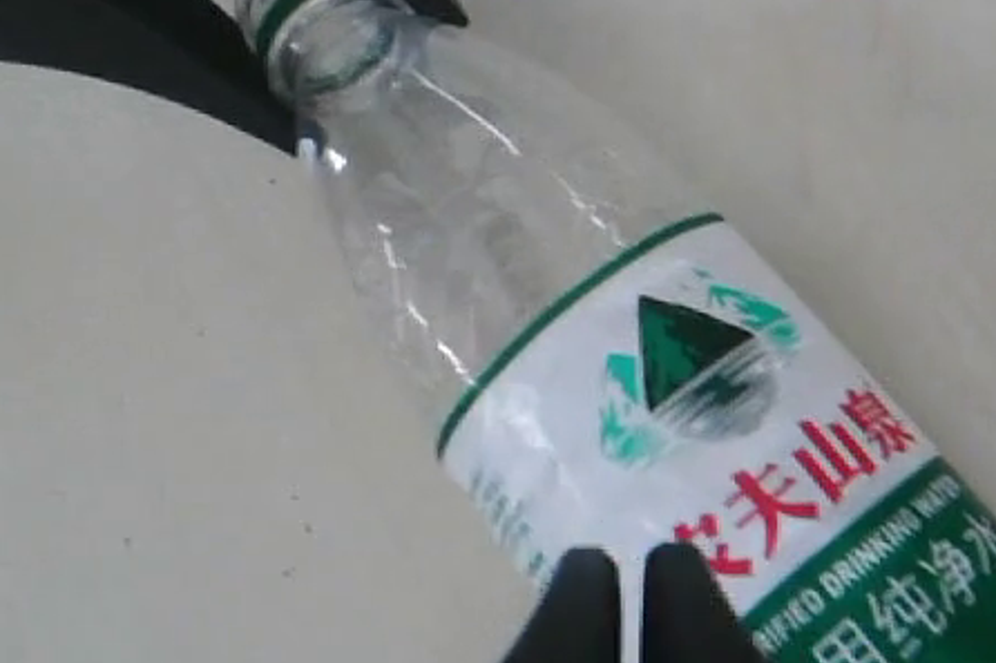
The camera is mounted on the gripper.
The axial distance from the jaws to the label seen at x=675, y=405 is 5cm.
